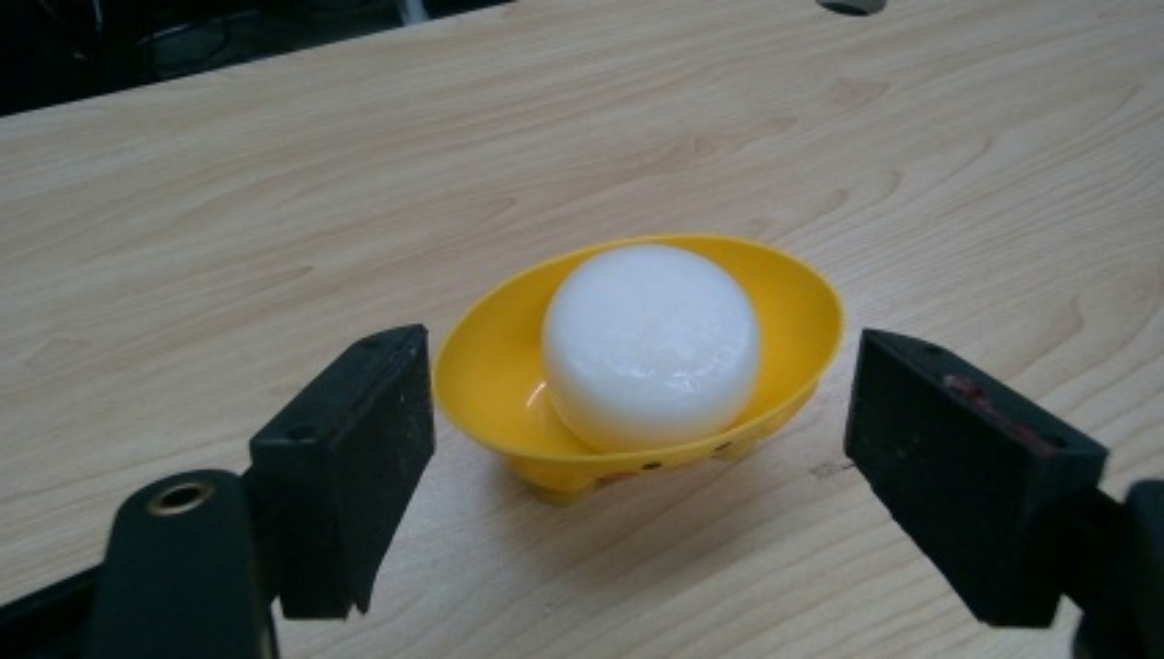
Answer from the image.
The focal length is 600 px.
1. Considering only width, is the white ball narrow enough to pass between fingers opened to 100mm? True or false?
true
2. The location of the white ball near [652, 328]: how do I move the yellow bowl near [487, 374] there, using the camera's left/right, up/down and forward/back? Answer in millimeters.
50 right / 15 up / 20 back
